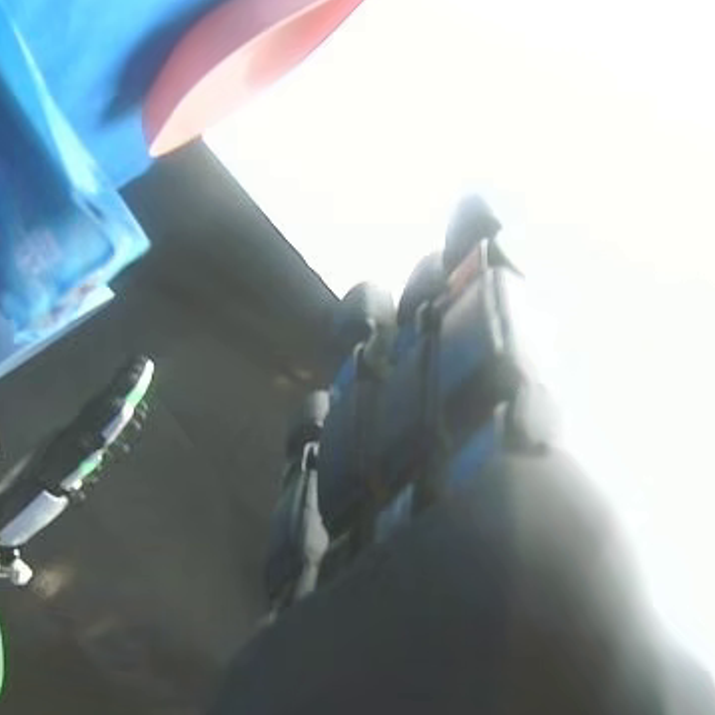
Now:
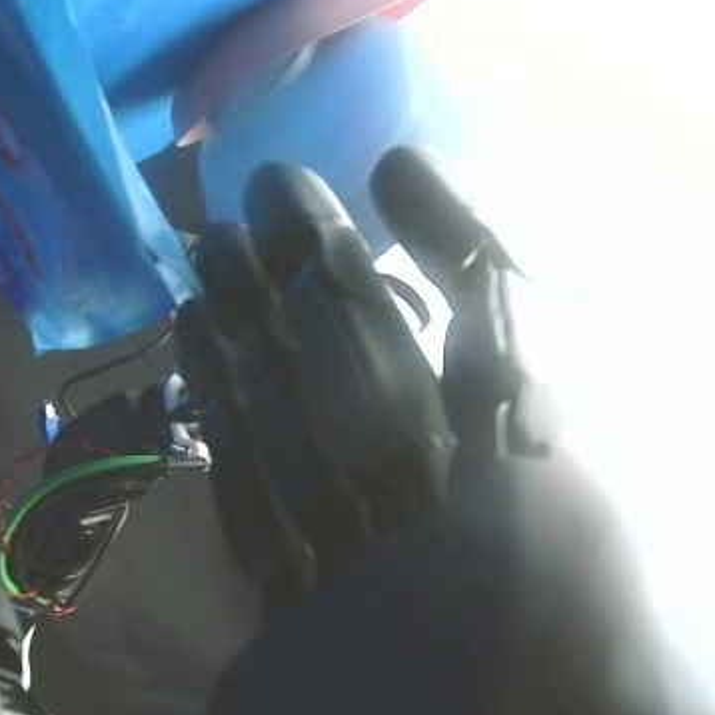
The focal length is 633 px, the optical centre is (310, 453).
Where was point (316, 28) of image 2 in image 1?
[267, 23]
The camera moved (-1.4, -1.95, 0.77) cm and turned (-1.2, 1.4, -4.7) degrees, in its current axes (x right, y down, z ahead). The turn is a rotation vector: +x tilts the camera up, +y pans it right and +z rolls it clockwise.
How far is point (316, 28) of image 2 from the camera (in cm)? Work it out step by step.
Match in image 1: (267, 23)
Lens distortion: too large to triangulate
Depth by eye ≈ 29.7 cm
